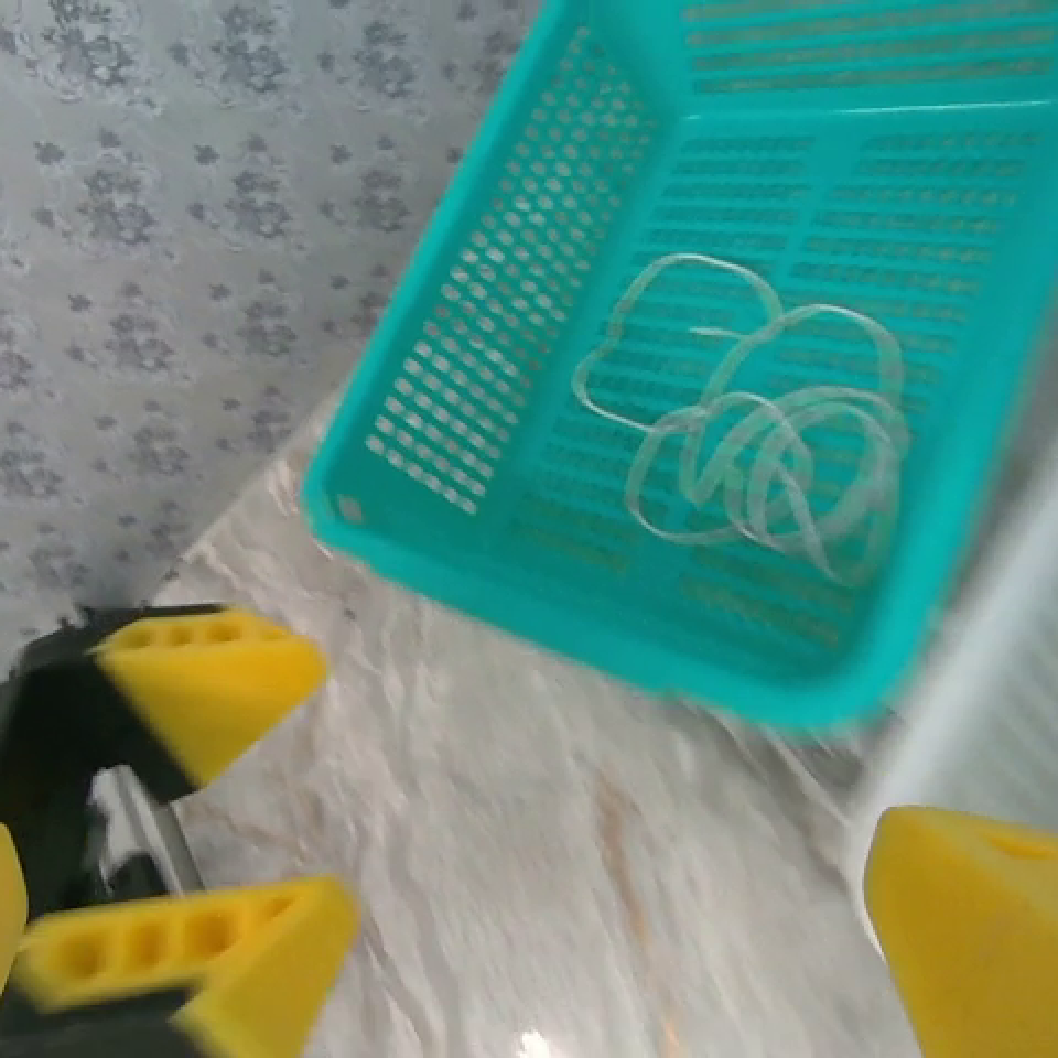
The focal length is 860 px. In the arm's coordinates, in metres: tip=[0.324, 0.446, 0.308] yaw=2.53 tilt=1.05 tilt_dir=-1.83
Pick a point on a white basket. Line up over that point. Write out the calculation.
White basket: at (1017, 717)
Spot straight below the gripper: (858, 951)
Gap right in the image ≈ 0.067 m
Gap up in the image ≈ 0.056 m
Image right, in the arm's axes = (cos(yaw), sin(yaw)) = (cos(2.53), sin(2.53)) = (-0.819, 0.574)
Image up, in the arm's axes = (-sin(yaw), cos(yaw)) = (-0.574, -0.819)
Move = gap right · image right + gap up · image up = 0.067 · (-0.819, 0.574) + 0.056 · (-0.574, -0.819) = (-0.087, -0.007) m
Target = tip + move = (0.324, 0.446) + (-0.087, -0.007) = (0.237, 0.439) m
Distance to move = √((-0.087)² + (-0.007)²) = 0.087 m
Lined up before the move (within 0.02 m)? 0.087 ≥ 0.02, so no
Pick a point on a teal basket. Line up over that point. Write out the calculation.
Teal basket: at (889, 155)
Spot straight below the gripper: (858, 951)
Gap right in the image ≈ 0.100 m
Gap up in the image ≈ 0.343 m
Image right, in the arm's axes = (cos(yaw), sin(yaw)) = (cos(2.53), sin(2.53)) = (-0.819, 0.574)
Image up, in the arm's axes = (-sin(yaw), cos(yaw)) = (-0.574, -0.819)
Move = gap right · image right + gap up · image up = 0.100 · (-0.819, 0.574) + 0.343 · (-0.574, -0.819) = (-0.279, -0.224) m
Target = tip + move = (0.324, 0.446) + (-0.279, -0.224) = (0.045, 0.222) m
Distance to move = √((-0.279)² + (-0.224)²) = 0.358 m
Lined up before the move (within 0.02 m)? 0.358 ≥ 0.02, so no
